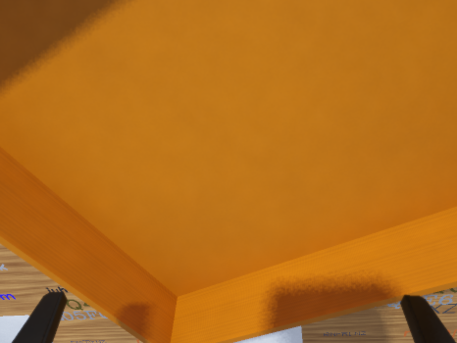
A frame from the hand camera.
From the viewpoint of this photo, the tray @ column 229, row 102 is 5.3 in away.
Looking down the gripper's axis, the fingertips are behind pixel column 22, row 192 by 1.7 in.
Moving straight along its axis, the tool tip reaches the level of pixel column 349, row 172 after 1.9 in.
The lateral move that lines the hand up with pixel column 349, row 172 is 1.8 in right.
